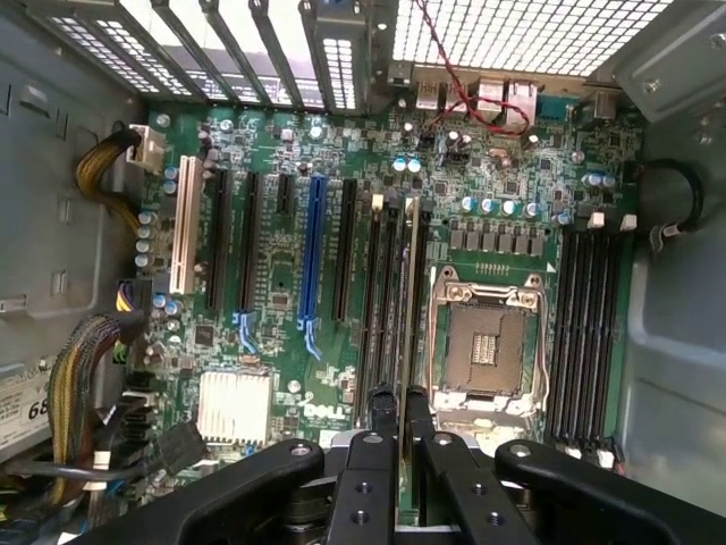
distance camera the socket @ (x=487, y=345)
Answer: 28.8 cm
please estimate depth for the surface at (x=556, y=371)
Answer: 28.5 cm
Has the surface at (x=677, y=397) got more than 50 cm of space between it and the camera? (yes/no)
Answer: No
How far into the scene is the surface at (x=547, y=447), counting from the camera?
Answer: 10.6 cm
Which one is farther, camera-wise: the surface at (x=627, y=33) or the surface at (x=166, y=344)?
Answer: The surface at (x=166, y=344)
Range to the surface at (x=254, y=167)?
Answer: 29.0 cm
What's the distance from my viewpoint to the surface at (x=405, y=36)?
Answer: 22.4 cm
